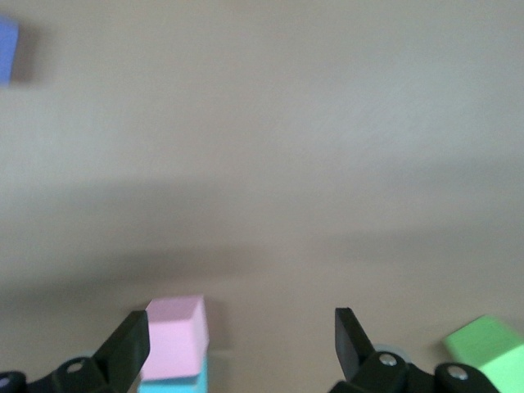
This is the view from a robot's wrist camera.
- Which way to the green block at [487, 350] from the tool tip, left or right? Reply in plain English.
- In the photo, the green block at [487, 350] is found to the right of the gripper.
- With 30 cm more along my pointing direction, would I still be short of the green block at [487, 350]?
- nope
